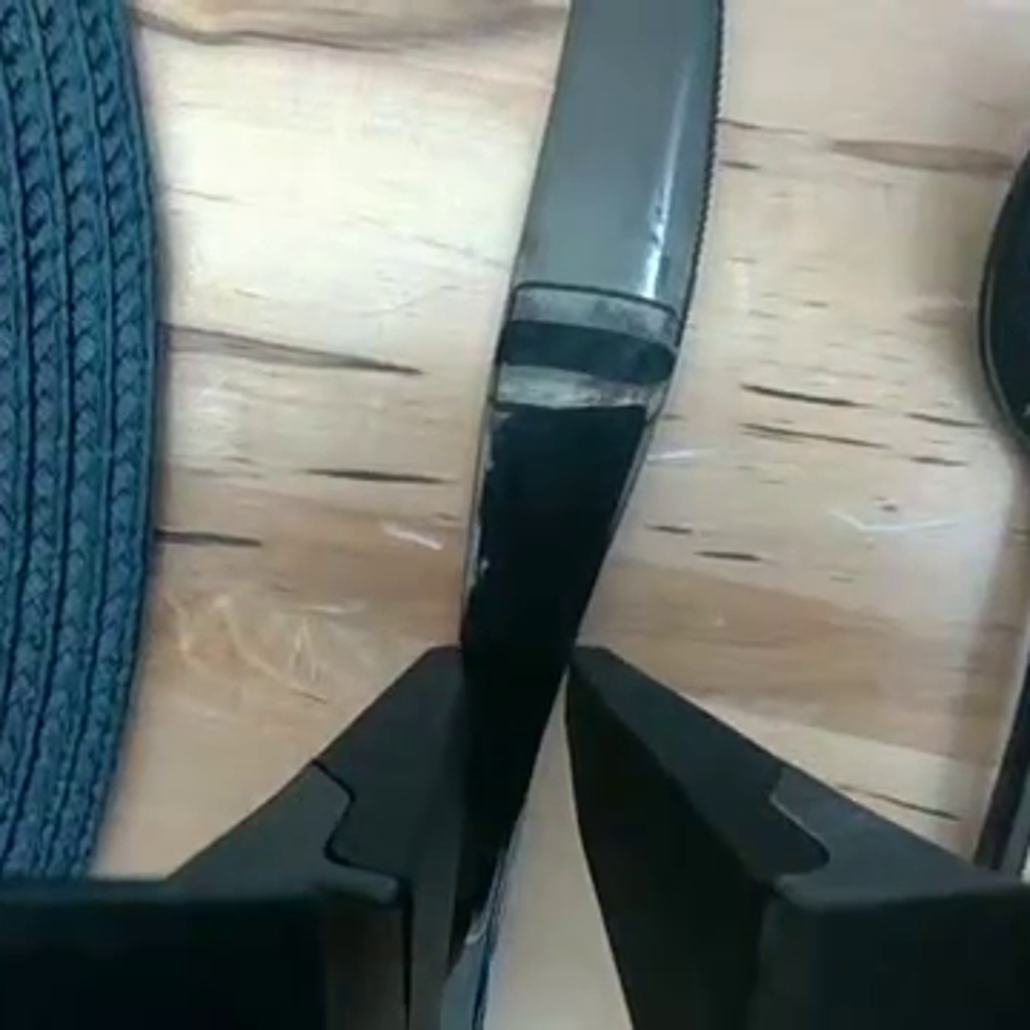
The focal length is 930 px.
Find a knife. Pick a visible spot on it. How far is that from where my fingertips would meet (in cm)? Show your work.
Where the fingertips would meet: pixel (508, 679), depth ≈ 10.9 cm
Knife: pixel (585, 353), depth ≈ 10.3 cm
Ahead = object depth - fingertip depth = 10.3 - 10.9 = -0.6 cm
Right of the fingertips ≈ 0.8 cm
Down from the fingertips ≈ -3.7 cm
Straight-line distance = √(ahead² + right² + down²) = √((-0.6)² + 0.8² + (-3.7)²) = 3.8 cm
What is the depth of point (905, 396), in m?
0.110
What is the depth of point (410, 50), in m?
0.109
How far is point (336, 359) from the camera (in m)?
0.111
